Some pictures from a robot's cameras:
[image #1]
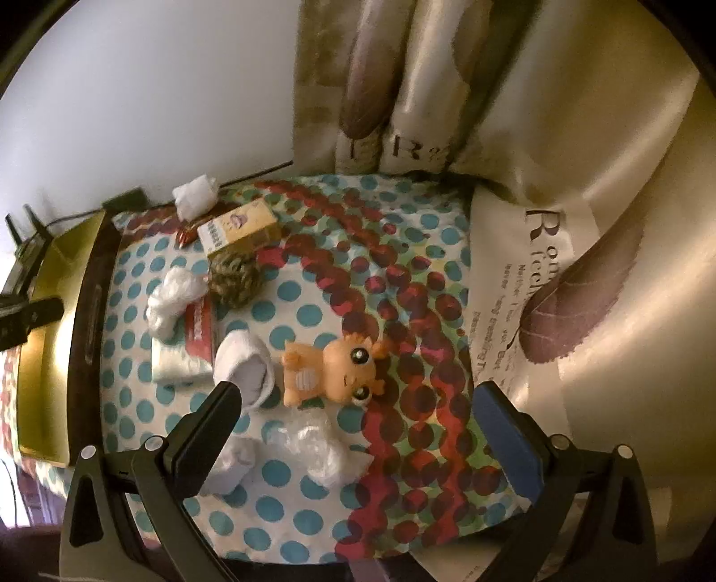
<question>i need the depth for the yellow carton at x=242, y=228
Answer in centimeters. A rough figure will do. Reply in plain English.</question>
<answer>Close to 27 cm.</answer>
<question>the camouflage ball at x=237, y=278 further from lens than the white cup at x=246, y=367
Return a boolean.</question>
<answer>True</answer>
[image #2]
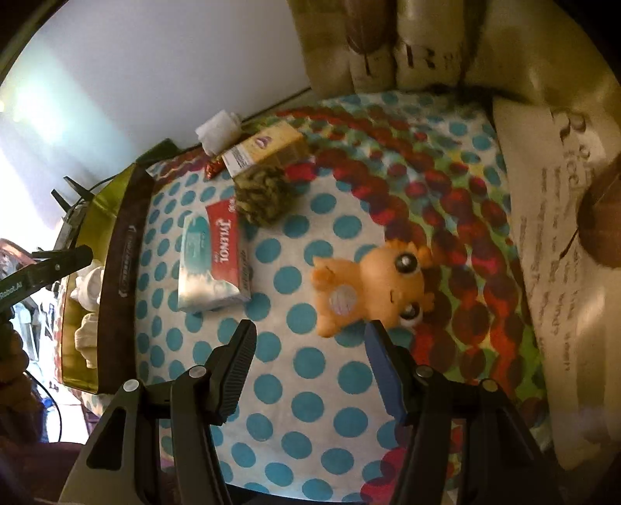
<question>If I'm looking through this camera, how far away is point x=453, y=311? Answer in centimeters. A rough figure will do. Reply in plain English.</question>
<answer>About 15 cm from the camera.</answer>
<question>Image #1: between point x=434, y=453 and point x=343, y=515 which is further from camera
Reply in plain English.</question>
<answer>Farther: point x=434, y=453</answer>
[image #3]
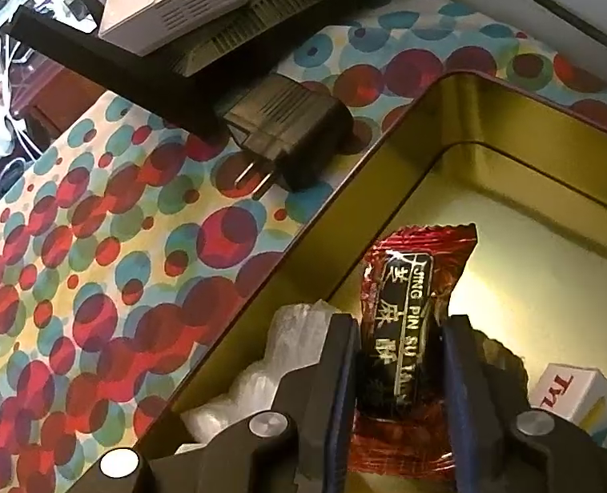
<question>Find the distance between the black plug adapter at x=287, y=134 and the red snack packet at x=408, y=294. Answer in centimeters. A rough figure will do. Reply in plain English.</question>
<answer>~12 cm</answer>
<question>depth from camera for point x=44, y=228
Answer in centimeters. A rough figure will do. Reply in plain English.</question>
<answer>Approximately 29 cm.</answer>
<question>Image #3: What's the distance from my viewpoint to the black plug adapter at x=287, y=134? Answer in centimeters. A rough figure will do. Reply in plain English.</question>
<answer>Maybe 22 cm.</answer>
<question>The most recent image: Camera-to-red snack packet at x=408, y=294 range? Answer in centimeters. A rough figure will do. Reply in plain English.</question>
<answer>Approximately 12 cm.</answer>
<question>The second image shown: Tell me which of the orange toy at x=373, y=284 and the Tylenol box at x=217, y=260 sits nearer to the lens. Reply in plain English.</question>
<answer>The orange toy sits closer.</answer>
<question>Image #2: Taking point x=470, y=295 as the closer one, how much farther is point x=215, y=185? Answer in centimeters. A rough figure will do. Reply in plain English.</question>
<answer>It's 12 cm deeper.</answer>
